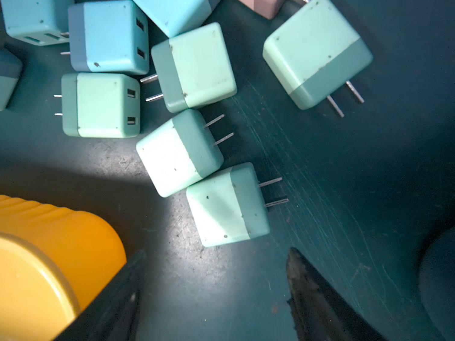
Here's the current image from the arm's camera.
- Swinging the camera right or left: which one points it more away from the blue box located at 108,26?
1) left 2) right
- 2
- Were the blue box located at 108,26 exchanged with an item placed at the very middle of the picture, in which direction, left or right, would the item be carried?
1) right 2) left
- 2
